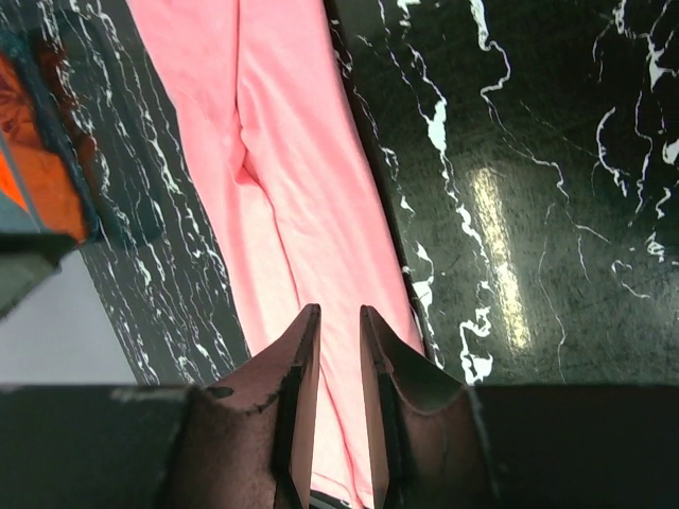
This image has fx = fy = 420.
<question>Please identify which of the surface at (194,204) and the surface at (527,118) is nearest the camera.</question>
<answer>That's the surface at (527,118).</answer>
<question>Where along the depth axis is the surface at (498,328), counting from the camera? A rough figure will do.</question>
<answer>Its depth is about 10 inches.</answer>
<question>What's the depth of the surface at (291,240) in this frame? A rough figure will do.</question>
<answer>The camera is 14 inches from the surface at (291,240).</answer>
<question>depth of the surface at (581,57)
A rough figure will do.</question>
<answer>Close to 7 inches.</answer>
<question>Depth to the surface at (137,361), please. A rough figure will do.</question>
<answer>The camera is 29 inches from the surface at (137,361).</answer>
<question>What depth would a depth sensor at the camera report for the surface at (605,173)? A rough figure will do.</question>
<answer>Estimated at 8 inches.</answer>
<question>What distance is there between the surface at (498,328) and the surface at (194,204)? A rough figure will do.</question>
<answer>Approximately 13 inches.</answer>
